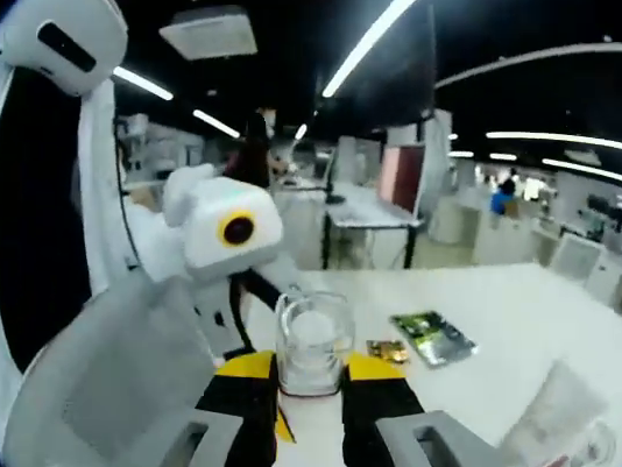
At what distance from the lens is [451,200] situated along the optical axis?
312.7 cm

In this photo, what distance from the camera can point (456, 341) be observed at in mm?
361

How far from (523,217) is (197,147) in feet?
16.865

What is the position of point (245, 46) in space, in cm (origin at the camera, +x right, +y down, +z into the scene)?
(-63.0, -180.2, 178.9)

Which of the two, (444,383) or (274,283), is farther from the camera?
(444,383)

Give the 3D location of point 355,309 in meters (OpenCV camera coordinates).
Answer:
(0.093, 0.156, 0.485)

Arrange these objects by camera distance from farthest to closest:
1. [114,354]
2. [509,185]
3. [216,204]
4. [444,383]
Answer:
[509,185] > [444,383] > [114,354] > [216,204]

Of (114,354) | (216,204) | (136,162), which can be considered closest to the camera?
(216,204)

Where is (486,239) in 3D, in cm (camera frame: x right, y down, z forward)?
(198.8, 5.3, 228.2)

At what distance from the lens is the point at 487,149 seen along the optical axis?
3571 millimetres

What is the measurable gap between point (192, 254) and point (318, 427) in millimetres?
239

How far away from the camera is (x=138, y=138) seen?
3244mm

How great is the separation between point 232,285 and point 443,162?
435.1 centimetres

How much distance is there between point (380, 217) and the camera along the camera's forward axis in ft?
2.545

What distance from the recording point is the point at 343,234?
7.464 ft

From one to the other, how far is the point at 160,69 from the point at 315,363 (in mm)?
3749

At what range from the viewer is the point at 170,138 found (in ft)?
11.916

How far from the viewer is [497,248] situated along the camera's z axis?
2110mm

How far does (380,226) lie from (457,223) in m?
2.995

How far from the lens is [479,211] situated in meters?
2.521

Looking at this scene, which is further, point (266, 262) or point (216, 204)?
point (266, 262)

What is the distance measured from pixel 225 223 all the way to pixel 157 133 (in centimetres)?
457.2

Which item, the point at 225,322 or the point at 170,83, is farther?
the point at 170,83
